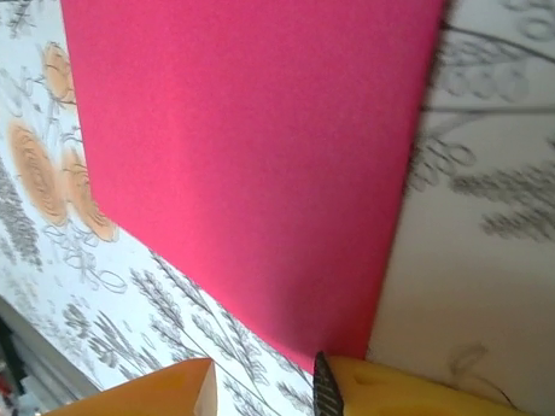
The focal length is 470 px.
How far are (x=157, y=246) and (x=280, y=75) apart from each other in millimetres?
69

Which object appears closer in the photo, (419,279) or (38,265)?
(419,279)

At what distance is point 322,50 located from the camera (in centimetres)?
6.6

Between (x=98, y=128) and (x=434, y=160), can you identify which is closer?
(x=434, y=160)

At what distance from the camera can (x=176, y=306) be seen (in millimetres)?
133

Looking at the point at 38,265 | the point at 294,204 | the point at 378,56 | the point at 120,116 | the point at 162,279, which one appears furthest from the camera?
the point at 38,265

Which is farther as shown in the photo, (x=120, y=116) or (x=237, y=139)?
(x=120, y=116)

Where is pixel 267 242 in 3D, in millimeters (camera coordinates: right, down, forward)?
(-2, 7, 92)

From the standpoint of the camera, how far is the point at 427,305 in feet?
0.241

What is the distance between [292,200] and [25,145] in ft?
0.426

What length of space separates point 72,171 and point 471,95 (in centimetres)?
12.7

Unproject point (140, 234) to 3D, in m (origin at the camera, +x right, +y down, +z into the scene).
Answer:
(-0.038, 0.007, 0.130)

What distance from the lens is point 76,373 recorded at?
0.248 metres

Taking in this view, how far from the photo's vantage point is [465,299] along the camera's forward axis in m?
0.068

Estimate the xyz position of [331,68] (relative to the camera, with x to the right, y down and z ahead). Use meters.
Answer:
(0.008, -0.020, 0.067)

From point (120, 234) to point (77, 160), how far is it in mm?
26

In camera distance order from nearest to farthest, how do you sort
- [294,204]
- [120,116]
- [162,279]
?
[294,204], [120,116], [162,279]

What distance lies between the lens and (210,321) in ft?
0.404

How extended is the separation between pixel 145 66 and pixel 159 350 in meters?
0.096

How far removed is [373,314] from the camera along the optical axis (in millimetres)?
82

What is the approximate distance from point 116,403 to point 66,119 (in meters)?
0.094

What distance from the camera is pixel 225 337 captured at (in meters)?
0.121

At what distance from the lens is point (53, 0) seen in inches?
4.53
